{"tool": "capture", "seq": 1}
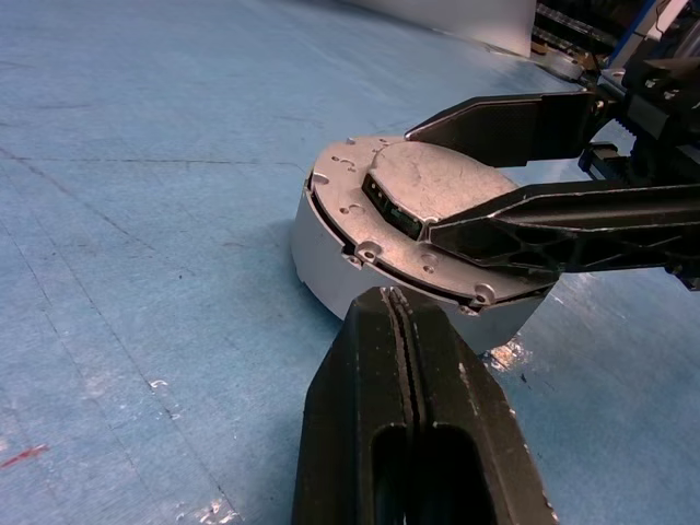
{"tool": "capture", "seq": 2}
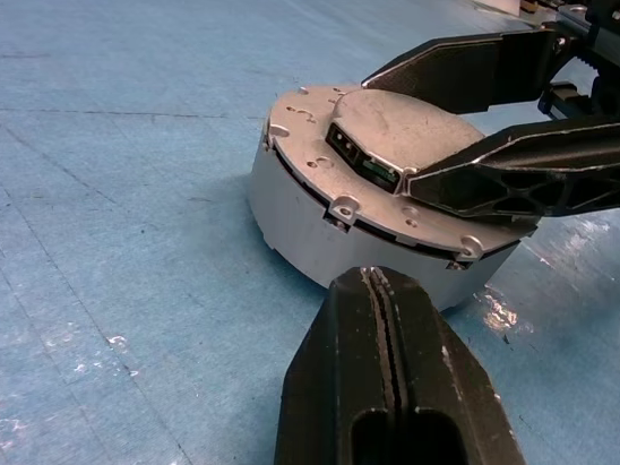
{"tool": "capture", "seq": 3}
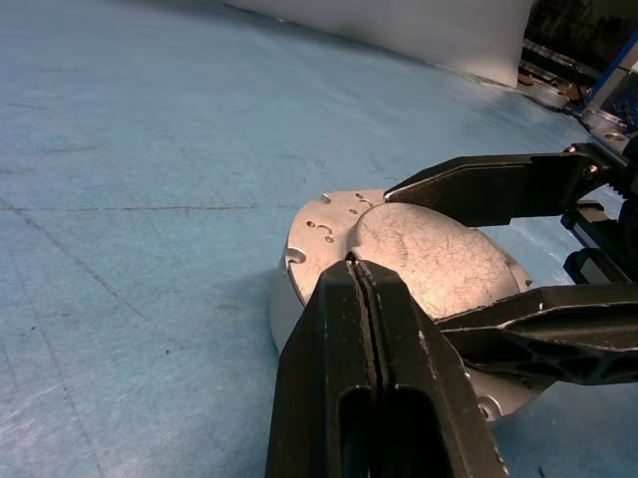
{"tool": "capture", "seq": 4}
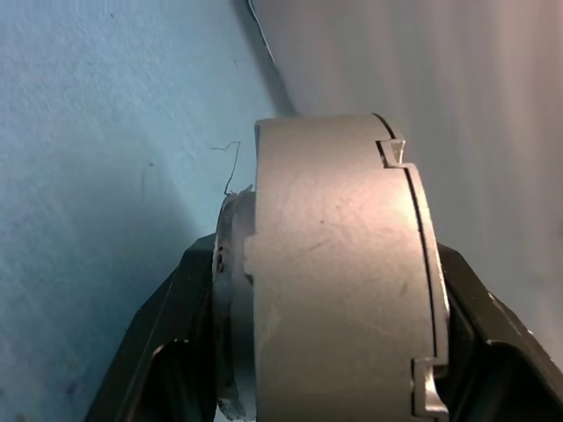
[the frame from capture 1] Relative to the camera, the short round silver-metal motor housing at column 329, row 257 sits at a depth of 12.8 cm.
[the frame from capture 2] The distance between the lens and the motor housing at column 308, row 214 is 12.0 cm.
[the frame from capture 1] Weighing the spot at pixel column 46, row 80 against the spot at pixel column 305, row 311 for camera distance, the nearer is the spot at pixel column 305, row 311.
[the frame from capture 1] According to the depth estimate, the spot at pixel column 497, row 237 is 11.6 cm from the camera.
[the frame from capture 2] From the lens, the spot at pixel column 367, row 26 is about 43.0 cm away.
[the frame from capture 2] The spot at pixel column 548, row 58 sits 16.5 cm from the camera.
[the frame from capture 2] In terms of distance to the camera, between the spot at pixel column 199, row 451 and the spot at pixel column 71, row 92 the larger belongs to the spot at pixel column 71, row 92.
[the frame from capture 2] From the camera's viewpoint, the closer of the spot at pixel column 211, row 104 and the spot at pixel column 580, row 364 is the spot at pixel column 580, row 364.
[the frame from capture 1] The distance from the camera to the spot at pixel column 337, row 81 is 34.6 cm.
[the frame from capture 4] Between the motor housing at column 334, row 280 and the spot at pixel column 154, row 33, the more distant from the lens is the spot at pixel column 154, row 33.
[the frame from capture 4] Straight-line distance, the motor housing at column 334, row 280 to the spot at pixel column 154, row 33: 18.0 cm.
